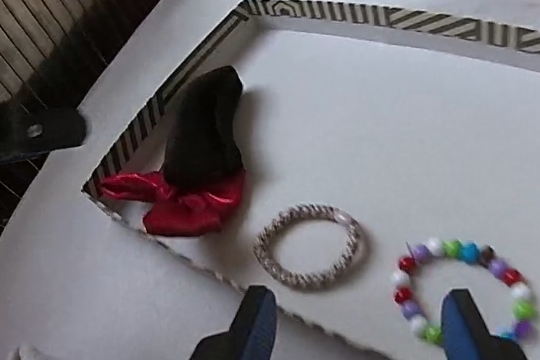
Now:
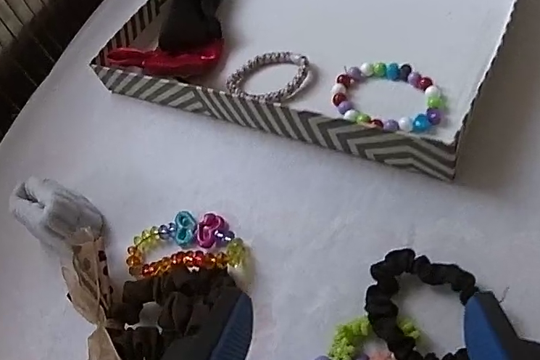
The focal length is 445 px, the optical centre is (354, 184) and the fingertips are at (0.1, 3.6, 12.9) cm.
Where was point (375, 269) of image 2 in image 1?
out of view
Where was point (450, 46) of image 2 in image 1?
[539, 212]
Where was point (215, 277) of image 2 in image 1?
out of view
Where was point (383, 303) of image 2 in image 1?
out of view
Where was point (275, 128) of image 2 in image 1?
[322, 327]
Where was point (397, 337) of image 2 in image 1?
out of view
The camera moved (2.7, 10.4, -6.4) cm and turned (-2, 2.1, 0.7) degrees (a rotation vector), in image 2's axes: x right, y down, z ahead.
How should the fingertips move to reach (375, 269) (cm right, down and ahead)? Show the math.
In image 1: out of view, so can't triangulate
Depth ≈ 21.5 cm
Right of the camera = (x - centre x) × depth / focal length = (375 - 354) × 21.5 / 445 = 1.0 cm
Down from the camera = (y - centre y) × depth / focal length = (269 - 184) × 21.5 / 445 = 4.1 cm
From the fingertips = (right, down, depth) - fingertips = (1.0, 4.1, 21.5) - (0.1, 3.6, 12.9) = (0.9, 0.5, 8.6) cm
Between the fingers? no
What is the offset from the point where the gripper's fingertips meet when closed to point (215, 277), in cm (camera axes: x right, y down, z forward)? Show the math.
In image 1: out of view, so can't triangulate
Depth ≈ 22.8 cm
Right of the camera ≈ -7.5 cm
Down from the camera ≈ 5.0 cm
From the fingertips = (right, down, depth) - fingertips = (-7.5, 5.0, 22.8) - (0.1, 3.6, 12.9) = (-7.6, 1.4, 9.9) cm
Between the fingers? no
